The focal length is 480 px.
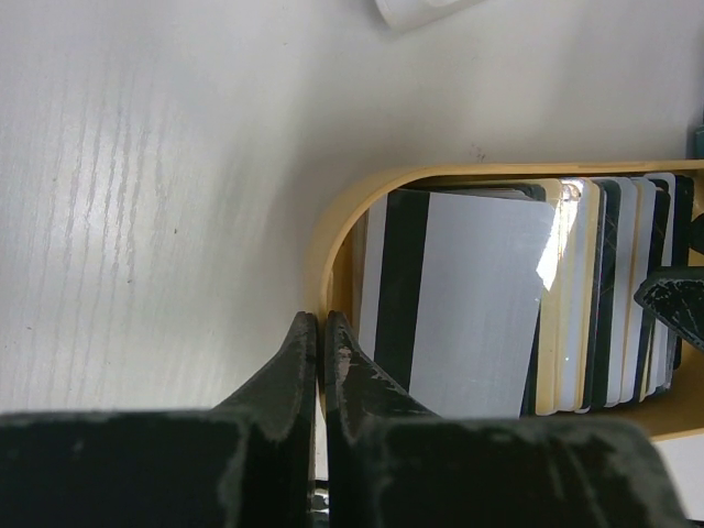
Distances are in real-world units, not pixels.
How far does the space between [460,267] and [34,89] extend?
0.14 metres

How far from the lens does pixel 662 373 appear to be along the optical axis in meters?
0.19

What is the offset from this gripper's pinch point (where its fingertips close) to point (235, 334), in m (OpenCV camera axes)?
(-0.034, 0.007, 0.025)

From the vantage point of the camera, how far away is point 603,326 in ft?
0.58

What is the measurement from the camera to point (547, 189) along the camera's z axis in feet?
0.52

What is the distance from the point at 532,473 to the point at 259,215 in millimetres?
147

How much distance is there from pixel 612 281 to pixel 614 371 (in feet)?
0.12

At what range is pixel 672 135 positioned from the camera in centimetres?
20.9

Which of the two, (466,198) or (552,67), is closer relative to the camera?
(466,198)

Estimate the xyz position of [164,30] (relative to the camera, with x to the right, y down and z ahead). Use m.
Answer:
(-0.060, -0.075, 0.149)

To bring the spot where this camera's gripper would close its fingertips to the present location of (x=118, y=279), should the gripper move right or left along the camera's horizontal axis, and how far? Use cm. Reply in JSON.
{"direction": "left", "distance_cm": 7.1}

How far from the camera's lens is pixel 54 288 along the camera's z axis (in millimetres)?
154

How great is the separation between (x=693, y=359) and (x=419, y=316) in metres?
0.14

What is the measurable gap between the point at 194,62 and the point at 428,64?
83 mm

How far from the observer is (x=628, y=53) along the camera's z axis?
0.20m

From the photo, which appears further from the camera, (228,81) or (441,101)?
(441,101)

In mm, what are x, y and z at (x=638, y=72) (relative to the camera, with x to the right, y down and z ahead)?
(117, -78, 199)

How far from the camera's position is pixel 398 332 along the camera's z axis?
0.16 meters

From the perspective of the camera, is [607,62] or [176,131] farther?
[607,62]

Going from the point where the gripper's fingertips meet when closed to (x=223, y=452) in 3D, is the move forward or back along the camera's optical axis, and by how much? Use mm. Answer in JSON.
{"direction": "back", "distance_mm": 117}

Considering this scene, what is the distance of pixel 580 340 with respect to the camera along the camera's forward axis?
175 millimetres

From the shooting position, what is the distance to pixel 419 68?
0.17m

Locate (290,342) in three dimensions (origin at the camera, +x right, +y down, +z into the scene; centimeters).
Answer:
(-1.5, 1.9, 11.5)

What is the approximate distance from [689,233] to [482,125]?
0.294 ft

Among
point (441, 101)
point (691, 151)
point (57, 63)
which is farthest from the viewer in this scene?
point (691, 151)

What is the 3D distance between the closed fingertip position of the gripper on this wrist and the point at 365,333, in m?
0.02

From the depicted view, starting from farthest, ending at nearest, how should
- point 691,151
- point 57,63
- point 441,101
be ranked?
1. point 691,151
2. point 441,101
3. point 57,63
